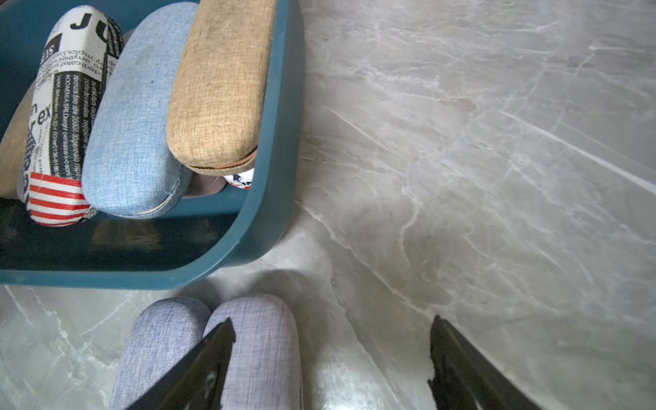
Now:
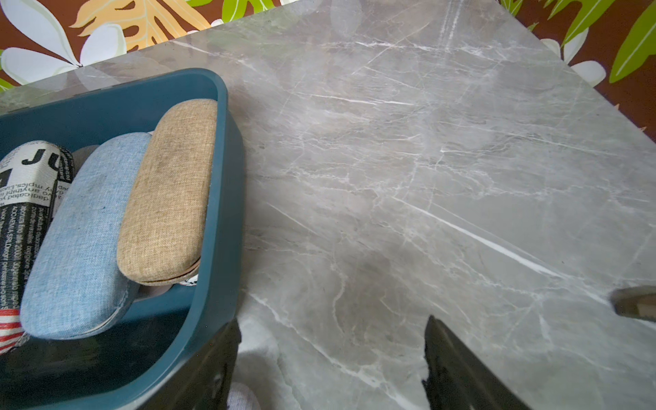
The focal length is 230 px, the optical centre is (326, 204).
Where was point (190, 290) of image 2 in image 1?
[242, 193]
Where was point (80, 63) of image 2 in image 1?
out of view
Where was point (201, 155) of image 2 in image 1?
[259, 20]
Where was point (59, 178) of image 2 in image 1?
[109, 53]
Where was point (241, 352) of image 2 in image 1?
[291, 265]
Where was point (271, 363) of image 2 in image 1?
[324, 280]
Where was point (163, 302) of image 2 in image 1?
[215, 202]
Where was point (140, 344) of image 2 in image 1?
[194, 239]
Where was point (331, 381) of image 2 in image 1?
[391, 312]
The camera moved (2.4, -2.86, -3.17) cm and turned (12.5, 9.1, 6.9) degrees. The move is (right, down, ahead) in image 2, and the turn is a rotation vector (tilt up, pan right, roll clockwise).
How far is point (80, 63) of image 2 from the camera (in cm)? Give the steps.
Same point in image 1: out of view, so can't triangulate
Depth by eye ≈ 42.5 cm
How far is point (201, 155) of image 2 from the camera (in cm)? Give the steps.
Same point in image 1: (259, 20)
Lens distortion: small, but non-square pixels can throw off triangulation
Depth by eye ≈ 17.7 cm
